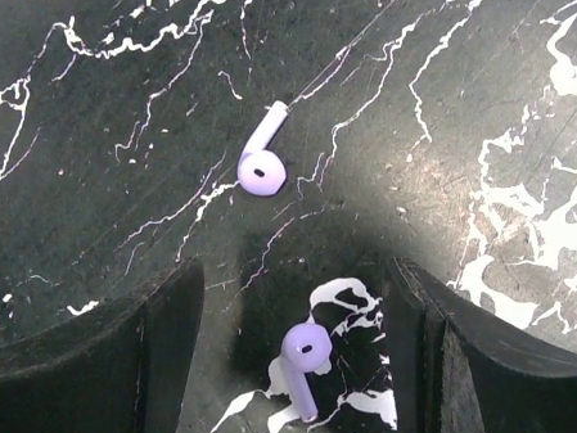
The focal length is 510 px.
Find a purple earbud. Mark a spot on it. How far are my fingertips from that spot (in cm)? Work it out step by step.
Where the fingertips would meet: at (292, 266), depth ≈ 14.9 cm
Purple earbud: at (306, 346), depth ≈ 16.6 cm
Forward = object depth - fingertip depth = 16.6 - 14.9 = 1.7 cm
Right of the fingertips ≈ 0.4 cm
Down from the fingertips ≈ 2.8 cm
Distance = √(forward² + right² + down²) = √(1.7² + 0.4² + 2.8²) = 3.3 cm
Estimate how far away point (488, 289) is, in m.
0.168
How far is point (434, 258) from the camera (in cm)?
17.1
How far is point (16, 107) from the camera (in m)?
0.196
